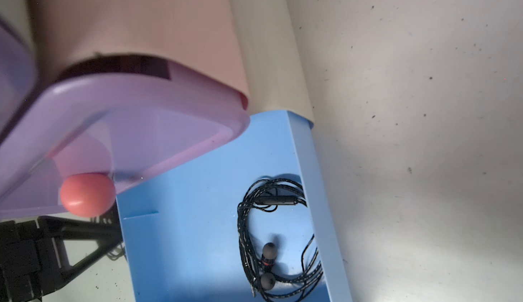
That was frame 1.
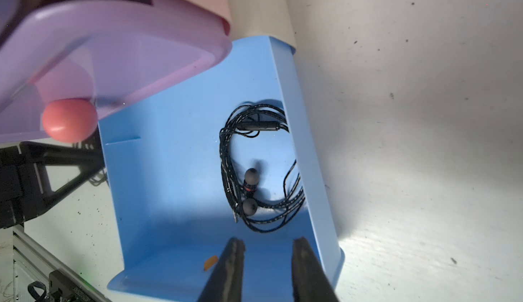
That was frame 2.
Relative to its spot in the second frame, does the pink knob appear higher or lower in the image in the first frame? lower
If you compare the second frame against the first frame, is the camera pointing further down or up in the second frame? down
